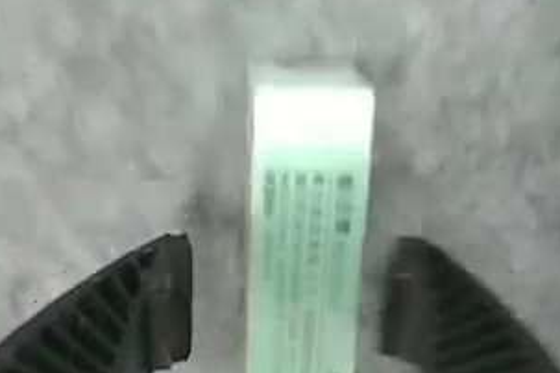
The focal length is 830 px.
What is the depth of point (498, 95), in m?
0.130
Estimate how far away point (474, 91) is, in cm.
13.0
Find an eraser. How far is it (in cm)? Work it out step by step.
Position in the image: (309, 237)
Edges: (248, 272), (361, 274)
Apparent size = sqrt((361 - 248)**2 + (274 - 272)**2) = 113 px
Physical size ~ 1.6 cm
Distance from the camera = focal length * physical size / apparent size = 830 * 1.6 / 113 = 11.8 cm
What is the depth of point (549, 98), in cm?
13.1
